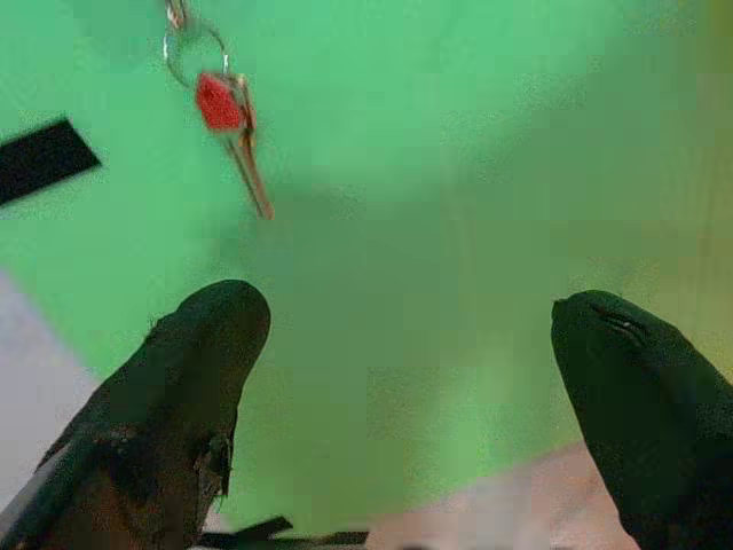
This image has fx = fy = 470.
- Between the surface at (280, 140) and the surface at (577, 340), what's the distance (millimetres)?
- Somewhere around 132 millimetres.
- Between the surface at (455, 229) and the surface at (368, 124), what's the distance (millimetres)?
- Somewhere around 62 millimetres.
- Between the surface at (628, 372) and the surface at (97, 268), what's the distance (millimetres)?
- Somewhere around 196 millimetres.
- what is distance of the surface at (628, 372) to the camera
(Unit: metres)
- Roughly 0.072 metres from the viewpoint.
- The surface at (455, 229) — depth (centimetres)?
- Roughly 21.1 centimetres.
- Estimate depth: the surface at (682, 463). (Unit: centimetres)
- The camera is 6.0 centimetres from the surface at (682, 463).
